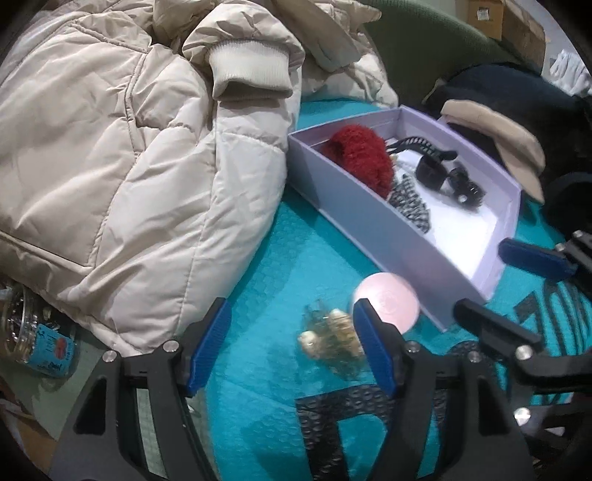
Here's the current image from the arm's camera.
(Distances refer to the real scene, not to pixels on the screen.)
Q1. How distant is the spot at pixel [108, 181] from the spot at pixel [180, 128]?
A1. 6.8 centimetres

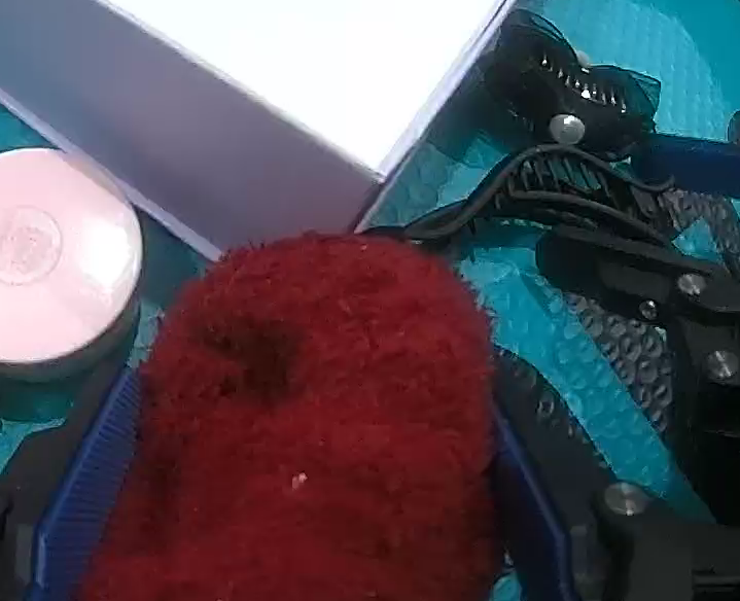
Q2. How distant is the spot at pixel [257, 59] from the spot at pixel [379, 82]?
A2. 3.9 centimetres

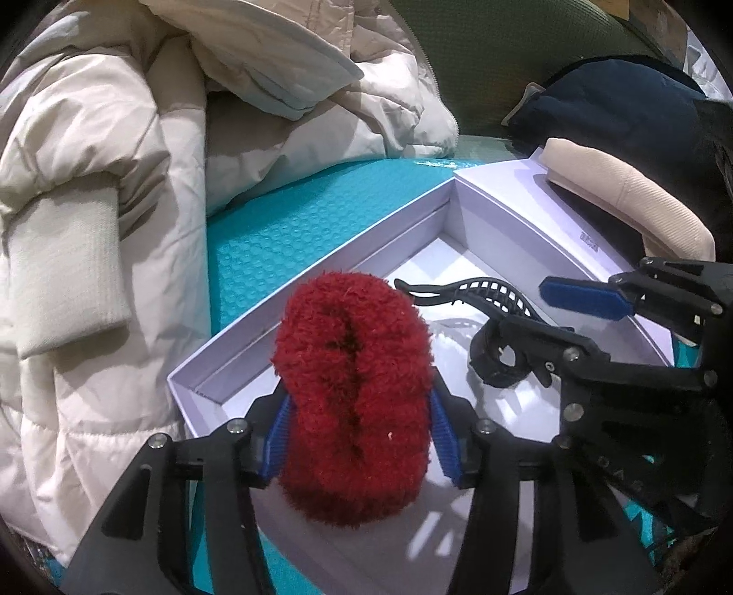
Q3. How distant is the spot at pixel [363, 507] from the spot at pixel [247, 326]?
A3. 10.0 centimetres

